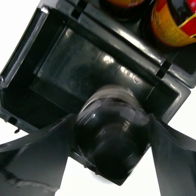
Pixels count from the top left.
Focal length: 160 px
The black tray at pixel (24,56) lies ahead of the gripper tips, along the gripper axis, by 6.4 centimetres.
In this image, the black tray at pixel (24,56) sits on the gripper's left.
